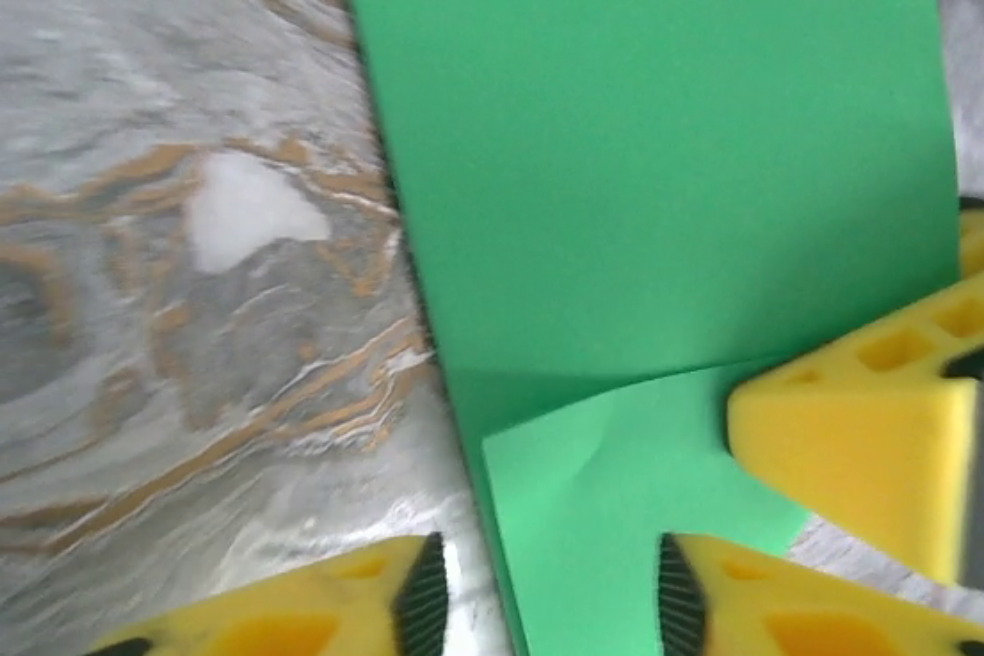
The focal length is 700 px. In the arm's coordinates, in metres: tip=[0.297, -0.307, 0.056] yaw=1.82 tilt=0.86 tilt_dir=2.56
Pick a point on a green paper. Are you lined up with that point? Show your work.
Green paper: pixel (623, 468)
Spot straight below the gripper: (399, 521)
Offset right in the image ≈ 0.036 m
Offset up in the image ≈ 0.008 m
Image right, in the arm's axes = (cos(yaw), sin(yaw)) = (cos(1.82), sin(1.82)) = (-0.247, 0.969)
Image up, in the arm's axes = (-sin(yaw), cos(yaw)) = (-0.969, -0.247)
Move = offset right × image right + offset up × image up = 0.036 × (-0.247, 0.969) + 0.008 × (-0.969, -0.247) = (-0.017, 0.033) m
New position = tip + move = (0.297, -0.307) + (-0.017, 0.033) = (0.280, -0.274) m
Length of the move = √((-0.017)² + 0.033²) = 0.037 m
Lined up (within 0.02 m)? 0.037 ≥ 0.02, so no
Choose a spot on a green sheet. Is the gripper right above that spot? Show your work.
Green sheet: pixel (662, 112)
Spot straight below the gripper: (399, 521)
Offset right in the image ≈ 0.032 m
Offset up in the image ≈ 0.073 m
Image right, in the arm's axes = (cos(yaw), sin(yaw)) = (cos(1.82), sin(1.82)) = (-0.247, 0.969)
Image up, in the arm's axes = (-sin(yaw), cos(yaw)) = (-0.969, -0.247)
Move = offset right × image right + offset up × image up = 0.032 × (-0.247, 0.969) + 0.073 × (-0.969, -0.247) = (-0.079, 0.013) m
New position = tip + move = (0.297, -0.307) + (-0.079, 0.013) = (0.218, -0.294) m
Length of the move = √((-0.079)² + 0.013²) = 0.080 m
Lined up (within 0.02 m)? 0.080 ≥ 0.02, so no
